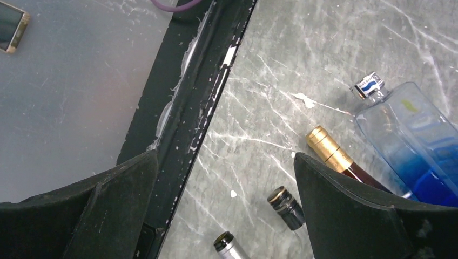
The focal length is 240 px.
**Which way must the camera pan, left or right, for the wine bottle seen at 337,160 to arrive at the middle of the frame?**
right

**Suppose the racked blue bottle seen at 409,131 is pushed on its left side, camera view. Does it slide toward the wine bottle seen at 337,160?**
no

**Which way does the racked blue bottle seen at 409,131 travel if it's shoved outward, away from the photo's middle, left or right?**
right

